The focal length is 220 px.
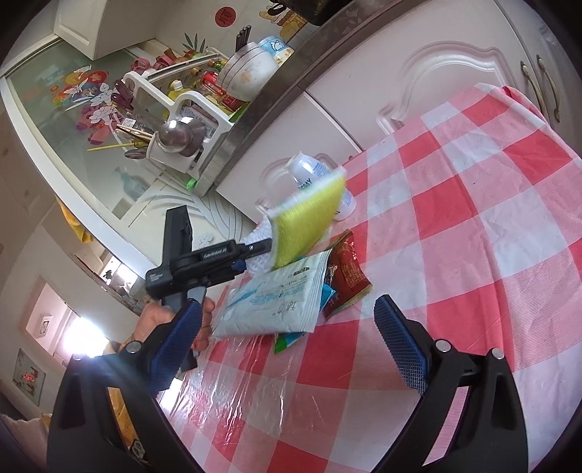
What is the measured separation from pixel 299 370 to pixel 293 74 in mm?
402

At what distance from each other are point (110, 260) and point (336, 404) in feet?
16.966

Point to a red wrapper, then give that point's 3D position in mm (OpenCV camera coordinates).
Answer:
[346,269], at (50, 28, 187)

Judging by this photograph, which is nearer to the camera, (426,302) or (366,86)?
(426,302)

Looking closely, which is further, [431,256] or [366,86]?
[366,86]

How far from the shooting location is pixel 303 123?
385 millimetres

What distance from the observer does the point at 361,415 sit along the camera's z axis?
0.103 metres

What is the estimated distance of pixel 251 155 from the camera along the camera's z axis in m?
0.487

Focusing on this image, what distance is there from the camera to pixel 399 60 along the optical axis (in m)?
0.229

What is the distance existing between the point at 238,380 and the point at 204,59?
2.894 feet

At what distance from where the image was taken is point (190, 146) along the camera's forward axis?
0.468 meters

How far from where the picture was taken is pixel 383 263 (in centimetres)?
17.8

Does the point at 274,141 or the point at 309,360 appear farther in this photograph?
the point at 274,141

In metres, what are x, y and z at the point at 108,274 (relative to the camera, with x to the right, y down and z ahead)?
(-3.708, 0.762, 3.478)

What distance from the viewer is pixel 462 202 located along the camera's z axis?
0.139 meters

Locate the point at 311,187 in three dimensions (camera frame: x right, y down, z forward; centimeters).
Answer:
(2.6, -5.4, 23.7)

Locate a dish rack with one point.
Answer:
(216, 115)

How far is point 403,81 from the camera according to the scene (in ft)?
0.831

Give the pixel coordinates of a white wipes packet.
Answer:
(276, 298)

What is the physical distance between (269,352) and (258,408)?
6.6 cm
